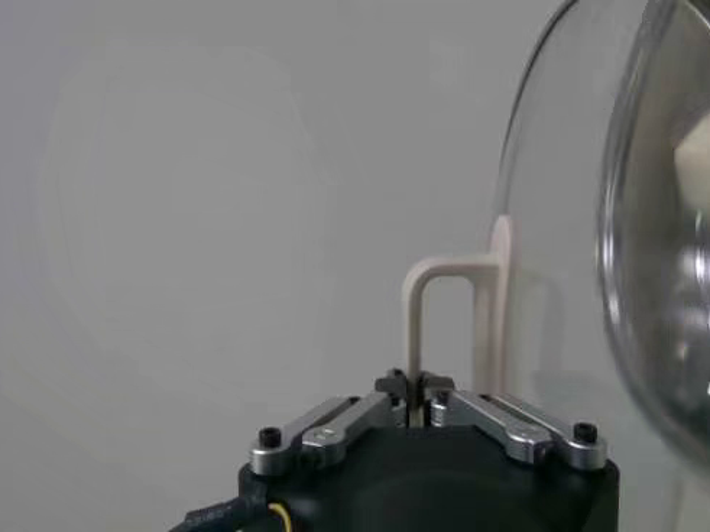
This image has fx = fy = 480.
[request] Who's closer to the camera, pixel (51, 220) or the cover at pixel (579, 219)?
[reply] The cover at pixel (579, 219)
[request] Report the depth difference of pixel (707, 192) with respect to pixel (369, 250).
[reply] Approximately -0.268 meters
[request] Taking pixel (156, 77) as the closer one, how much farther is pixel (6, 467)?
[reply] Approximately 0.103 meters
